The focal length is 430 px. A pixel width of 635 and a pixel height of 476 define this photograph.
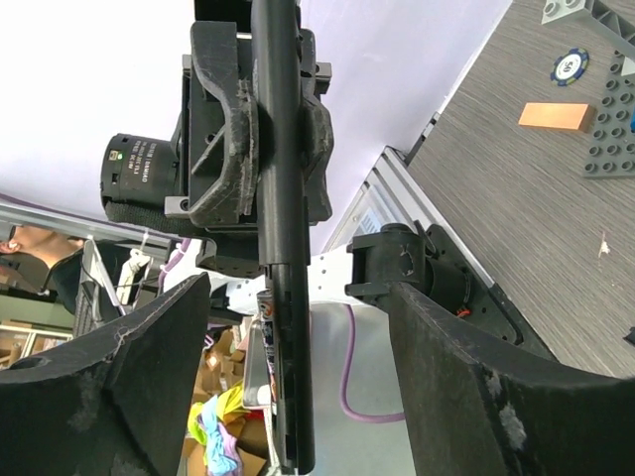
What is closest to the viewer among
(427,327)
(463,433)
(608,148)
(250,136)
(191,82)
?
(463,433)

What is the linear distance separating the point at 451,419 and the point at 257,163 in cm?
8.5

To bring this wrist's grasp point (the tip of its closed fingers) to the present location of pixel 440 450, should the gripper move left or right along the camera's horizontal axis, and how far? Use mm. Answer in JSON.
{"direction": "right", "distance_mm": 33}

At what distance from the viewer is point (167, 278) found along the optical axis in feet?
1.65

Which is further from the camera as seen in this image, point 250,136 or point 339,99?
point 339,99

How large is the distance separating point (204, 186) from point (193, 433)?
2.98 metres

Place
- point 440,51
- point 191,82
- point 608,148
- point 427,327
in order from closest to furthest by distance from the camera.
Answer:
1. point 427,327
2. point 191,82
3. point 608,148
4. point 440,51

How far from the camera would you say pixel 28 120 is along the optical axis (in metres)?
0.57

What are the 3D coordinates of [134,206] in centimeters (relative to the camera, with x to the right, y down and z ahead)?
(-11.9, -2.0, 27.5)

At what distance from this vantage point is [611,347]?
35.9 cm

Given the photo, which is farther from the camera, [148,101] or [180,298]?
[148,101]

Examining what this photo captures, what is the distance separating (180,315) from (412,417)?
0.224ft

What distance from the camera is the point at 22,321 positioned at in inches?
145.59

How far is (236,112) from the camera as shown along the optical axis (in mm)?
124

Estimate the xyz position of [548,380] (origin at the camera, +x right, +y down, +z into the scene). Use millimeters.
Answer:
(33, 20, 61)

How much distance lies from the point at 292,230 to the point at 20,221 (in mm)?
692

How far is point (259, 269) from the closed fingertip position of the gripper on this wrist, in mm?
203

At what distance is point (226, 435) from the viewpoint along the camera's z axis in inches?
97.00

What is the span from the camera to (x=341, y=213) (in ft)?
2.65

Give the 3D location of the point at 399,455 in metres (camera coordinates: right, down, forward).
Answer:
(0.102, 0.272, 0.535)

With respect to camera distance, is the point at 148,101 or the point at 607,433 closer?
the point at 607,433

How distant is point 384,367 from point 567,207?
12.38 inches

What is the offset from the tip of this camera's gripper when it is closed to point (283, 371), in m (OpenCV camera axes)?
(-0.003, 0.021, -0.025)

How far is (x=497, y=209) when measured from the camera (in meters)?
0.50

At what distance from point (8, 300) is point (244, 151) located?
459.9 centimetres

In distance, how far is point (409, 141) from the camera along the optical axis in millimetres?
736

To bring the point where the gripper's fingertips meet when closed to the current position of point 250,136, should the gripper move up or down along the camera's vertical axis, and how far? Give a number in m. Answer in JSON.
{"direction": "up", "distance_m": 0.047}
